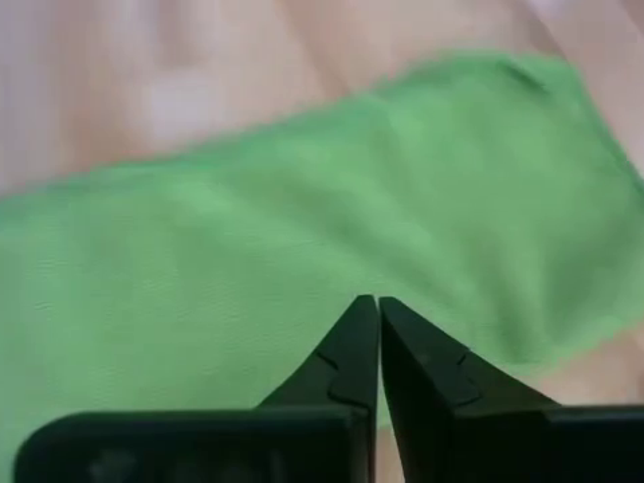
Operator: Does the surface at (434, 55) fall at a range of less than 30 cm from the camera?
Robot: yes
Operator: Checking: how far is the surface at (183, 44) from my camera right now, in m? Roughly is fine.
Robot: 0.24 m, roughly.
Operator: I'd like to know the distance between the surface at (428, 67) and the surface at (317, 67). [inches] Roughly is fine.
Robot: Around 2 in.
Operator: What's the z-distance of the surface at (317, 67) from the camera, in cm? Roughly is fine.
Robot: Close to 23 cm.
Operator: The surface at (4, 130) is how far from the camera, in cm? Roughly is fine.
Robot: Its depth is about 23 cm.
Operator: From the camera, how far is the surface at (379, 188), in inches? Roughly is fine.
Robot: Depth: 8 in.
